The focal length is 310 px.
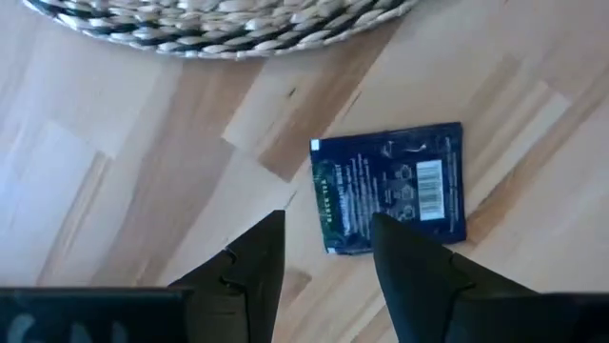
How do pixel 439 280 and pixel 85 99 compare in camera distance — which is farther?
pixel 85 99

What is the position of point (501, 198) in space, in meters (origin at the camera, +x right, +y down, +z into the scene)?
(0.103, 0.013, 0.162)

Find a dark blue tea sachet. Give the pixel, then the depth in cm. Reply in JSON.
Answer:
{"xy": [392, 189], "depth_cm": 16.1}

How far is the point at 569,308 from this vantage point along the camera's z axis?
0.037 meters

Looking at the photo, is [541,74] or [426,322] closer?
[426,322]

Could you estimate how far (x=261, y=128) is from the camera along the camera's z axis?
6.38 inches

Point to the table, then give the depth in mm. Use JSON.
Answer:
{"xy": [114, 210], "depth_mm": 181}

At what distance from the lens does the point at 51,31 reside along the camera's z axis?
15.8cm

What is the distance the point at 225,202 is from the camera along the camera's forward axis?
0.175m

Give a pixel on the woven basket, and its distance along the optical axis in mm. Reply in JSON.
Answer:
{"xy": [218, 24], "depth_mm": 146}

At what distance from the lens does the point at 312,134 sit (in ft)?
0.528

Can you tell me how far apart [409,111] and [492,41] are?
4.8 cm

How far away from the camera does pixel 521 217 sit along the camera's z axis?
0.164 metres

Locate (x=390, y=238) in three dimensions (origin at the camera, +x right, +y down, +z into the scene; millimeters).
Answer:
(24, 18, 89)

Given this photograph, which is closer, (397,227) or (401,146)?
(397,227)

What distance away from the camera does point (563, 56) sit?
14.2 cm

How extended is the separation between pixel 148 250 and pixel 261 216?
7.4cm

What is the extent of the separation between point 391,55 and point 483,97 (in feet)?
0.163

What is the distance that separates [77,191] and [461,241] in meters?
0.222

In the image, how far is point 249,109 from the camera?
0.160 metres
